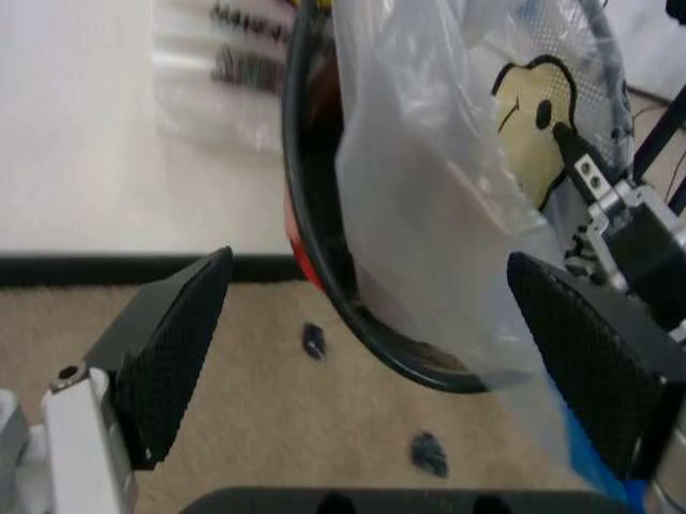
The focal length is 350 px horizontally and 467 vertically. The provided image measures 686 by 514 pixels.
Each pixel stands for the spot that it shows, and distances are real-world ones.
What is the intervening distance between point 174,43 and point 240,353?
0.844ft

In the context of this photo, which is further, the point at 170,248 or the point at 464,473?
the point at 464,473

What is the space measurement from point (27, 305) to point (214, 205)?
211mm

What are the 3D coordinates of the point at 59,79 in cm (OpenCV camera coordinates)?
(-26.2, -12.7, 31.9)

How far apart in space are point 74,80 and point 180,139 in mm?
98

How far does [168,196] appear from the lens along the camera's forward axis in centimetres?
35.9

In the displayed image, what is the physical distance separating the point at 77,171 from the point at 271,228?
193 mm

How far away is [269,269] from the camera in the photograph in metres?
0.40

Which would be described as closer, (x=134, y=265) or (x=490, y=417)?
(x=134, y=265)

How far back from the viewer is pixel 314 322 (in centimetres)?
42.4

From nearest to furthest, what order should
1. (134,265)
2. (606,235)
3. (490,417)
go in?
(606,235) < (134,265) < (490,417)

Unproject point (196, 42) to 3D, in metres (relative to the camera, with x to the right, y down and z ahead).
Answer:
(-0.139, -0.158, 0.330)

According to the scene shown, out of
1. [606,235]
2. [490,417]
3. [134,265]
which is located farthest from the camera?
[490,417]

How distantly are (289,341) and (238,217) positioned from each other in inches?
5.00

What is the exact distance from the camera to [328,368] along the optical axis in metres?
0.44

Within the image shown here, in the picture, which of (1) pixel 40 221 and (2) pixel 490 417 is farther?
(2) pixel 490 417

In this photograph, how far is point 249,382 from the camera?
42.7 centimetres

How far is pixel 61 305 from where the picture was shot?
36.7 centimetres

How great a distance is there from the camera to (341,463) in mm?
481

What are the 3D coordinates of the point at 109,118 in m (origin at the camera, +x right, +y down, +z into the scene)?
(-0.224, -0.104, 0.333)

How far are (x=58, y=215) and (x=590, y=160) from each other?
0.48 metres

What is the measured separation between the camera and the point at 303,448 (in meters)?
0.47

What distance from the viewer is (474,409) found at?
504 mm
